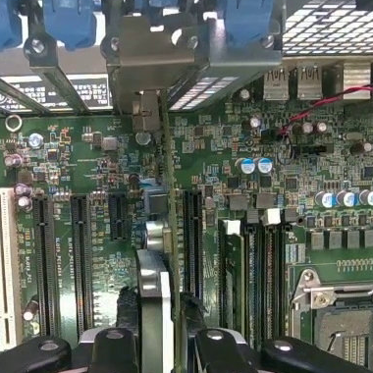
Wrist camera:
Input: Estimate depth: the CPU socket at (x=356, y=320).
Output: 0.24 m
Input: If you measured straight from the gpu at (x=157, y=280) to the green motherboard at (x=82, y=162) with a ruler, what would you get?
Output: 0.10 m
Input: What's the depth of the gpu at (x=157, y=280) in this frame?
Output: 0.13 m
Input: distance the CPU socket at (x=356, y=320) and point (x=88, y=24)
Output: 0.22 m
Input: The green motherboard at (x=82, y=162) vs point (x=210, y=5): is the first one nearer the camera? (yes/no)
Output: no
